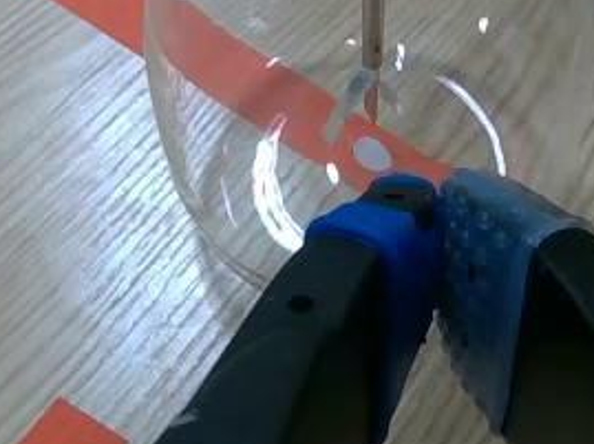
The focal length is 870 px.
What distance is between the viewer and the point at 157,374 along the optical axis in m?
0.201

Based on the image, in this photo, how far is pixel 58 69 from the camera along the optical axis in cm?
24.5

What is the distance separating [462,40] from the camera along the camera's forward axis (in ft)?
0.470

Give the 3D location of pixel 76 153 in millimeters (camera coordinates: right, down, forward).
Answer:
(-57, -18, 231)

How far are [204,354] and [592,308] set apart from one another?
0.414 ft

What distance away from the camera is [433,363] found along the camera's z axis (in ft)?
0.651

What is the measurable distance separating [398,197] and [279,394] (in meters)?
0.048

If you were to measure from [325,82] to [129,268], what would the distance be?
0.089 meters

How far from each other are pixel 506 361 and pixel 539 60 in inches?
2.62

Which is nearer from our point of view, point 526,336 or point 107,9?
point 526,336

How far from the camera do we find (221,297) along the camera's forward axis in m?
0.210

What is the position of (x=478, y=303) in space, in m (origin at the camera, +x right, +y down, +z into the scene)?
(0.025, 0.011, 0.116)

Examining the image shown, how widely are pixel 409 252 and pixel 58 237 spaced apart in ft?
0.420

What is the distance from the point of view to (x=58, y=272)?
215 millimetres

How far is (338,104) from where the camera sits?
14.7 cm

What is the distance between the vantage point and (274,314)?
0.093 m

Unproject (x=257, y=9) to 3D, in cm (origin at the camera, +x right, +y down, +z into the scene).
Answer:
(-0.6, -3.5, 14.2)

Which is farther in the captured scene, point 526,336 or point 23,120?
point 23,120

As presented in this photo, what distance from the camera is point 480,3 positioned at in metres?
0.140
